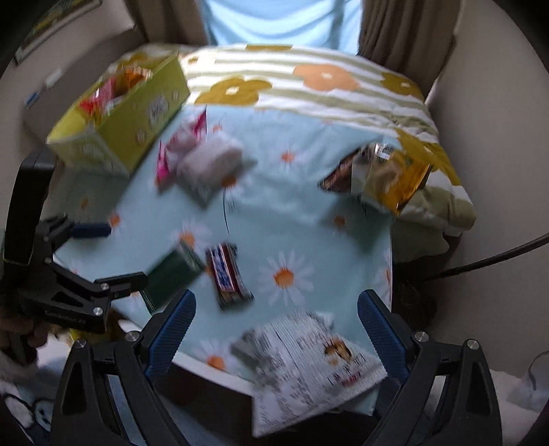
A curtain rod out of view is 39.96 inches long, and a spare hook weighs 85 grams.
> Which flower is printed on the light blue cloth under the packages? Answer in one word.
Daisy
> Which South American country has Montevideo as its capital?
Montevideo is the capital of Uruguay.
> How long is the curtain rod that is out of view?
39.96 inches
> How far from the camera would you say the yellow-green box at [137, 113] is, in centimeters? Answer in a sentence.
It's about 25.4 centimeters away.
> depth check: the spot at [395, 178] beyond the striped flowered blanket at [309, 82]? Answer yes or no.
No.
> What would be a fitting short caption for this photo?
Robot gripper above scattered packages
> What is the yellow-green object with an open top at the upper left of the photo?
It is a box with some colourful items inside.
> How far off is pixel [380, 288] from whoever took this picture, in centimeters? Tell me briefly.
Around 18.0 centimeters.
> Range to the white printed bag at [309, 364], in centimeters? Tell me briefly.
Close to 13.3 centimeters.
